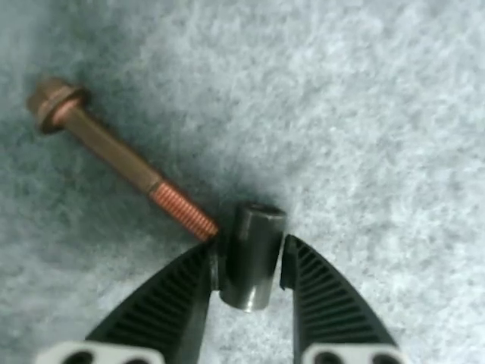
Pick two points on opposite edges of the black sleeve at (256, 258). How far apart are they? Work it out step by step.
True size ~ 1.6 cm
Opposite edges: (227, 252), (275, 262)
Size in the image = sqrt((275 - 227)**2 + (262 - 252)**2) = 49 px
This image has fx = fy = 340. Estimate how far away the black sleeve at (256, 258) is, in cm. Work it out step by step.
Distance from the camera = focal length * true size / size in the image = 340 * 1.6 / 49 = 11.1 cm
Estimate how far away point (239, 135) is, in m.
0.12
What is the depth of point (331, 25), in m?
0.11
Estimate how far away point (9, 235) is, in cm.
12.1
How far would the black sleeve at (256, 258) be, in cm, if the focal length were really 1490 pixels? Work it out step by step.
Distance from the camera = focal length * true size / size in the image = 1490 * 1.6 / 49 = 48.7 cm
